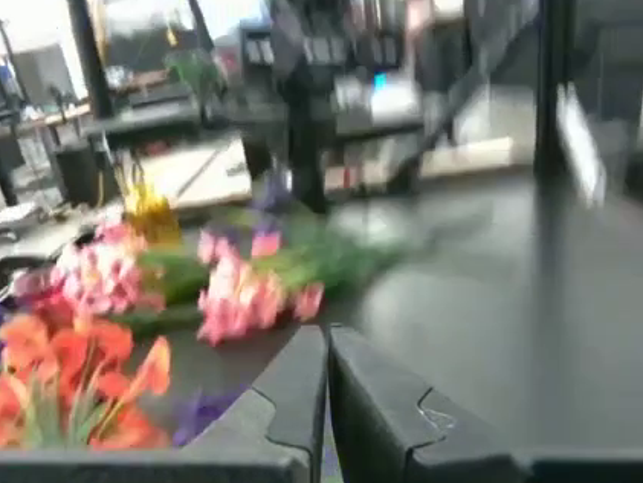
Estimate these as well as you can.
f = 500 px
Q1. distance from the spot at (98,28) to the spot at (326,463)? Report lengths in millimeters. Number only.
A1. 1088

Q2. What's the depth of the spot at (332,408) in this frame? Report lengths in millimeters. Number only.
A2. 94

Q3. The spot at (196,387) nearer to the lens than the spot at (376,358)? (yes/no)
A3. No

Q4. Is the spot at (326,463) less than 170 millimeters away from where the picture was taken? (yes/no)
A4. No

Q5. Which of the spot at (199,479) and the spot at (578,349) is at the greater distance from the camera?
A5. spot at (578,349)

